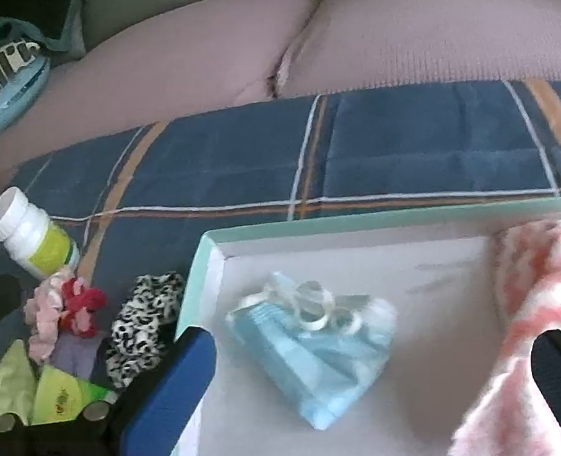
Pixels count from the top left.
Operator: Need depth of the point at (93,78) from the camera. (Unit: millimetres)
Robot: 711
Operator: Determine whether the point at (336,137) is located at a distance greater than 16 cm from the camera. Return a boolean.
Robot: True
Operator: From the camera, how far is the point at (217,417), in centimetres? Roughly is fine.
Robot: 21
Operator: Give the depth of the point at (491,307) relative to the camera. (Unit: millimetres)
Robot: 192
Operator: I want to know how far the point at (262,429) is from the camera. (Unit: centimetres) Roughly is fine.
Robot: 20
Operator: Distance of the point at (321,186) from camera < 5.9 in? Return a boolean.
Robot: False
